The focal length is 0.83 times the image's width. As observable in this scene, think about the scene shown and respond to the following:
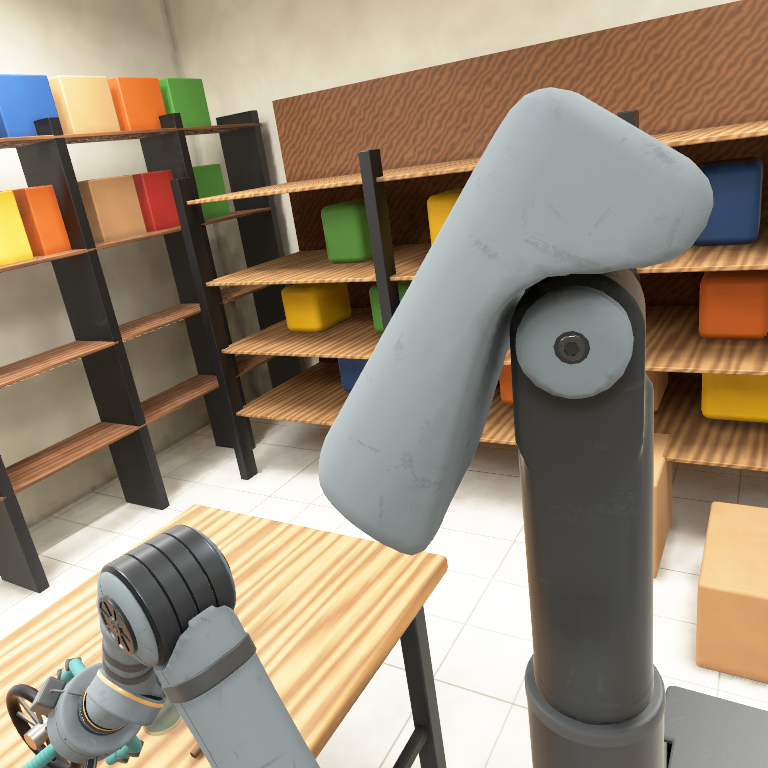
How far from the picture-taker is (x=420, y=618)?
1.738 meters

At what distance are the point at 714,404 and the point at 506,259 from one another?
9.995ft

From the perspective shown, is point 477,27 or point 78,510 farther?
point 78,510

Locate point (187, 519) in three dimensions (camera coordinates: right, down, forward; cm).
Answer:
(-63.8, 44.0, 209.9)

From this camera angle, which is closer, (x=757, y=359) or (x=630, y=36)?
(x=757, y=359)

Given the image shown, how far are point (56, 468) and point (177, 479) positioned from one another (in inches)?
40.58

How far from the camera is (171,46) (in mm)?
4624

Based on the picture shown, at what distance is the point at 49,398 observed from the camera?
392.4cm

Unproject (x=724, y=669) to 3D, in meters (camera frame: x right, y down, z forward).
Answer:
(1.145, 0.960, 2.175)

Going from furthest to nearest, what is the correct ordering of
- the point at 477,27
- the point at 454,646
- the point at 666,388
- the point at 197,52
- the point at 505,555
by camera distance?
the point at 197,52, the point at 477,27, the point at 666,388, the point at 505,555, the point at 454,646

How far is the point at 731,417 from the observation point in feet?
9.325

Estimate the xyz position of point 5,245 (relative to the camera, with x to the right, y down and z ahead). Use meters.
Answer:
(-1.802, -0.659, 3.080)

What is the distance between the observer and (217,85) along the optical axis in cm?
457.3

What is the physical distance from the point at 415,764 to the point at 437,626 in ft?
2.028

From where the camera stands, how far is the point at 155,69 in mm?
4517

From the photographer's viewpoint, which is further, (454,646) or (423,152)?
(423,152)

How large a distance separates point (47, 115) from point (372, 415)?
371.5cm

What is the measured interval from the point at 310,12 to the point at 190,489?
10.079 ft

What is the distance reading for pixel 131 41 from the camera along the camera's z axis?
433.9cm

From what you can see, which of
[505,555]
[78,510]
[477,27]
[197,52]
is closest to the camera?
[505,555]

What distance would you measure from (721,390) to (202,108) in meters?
3.402

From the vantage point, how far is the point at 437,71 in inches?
138.49

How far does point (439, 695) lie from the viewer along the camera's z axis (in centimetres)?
226.9
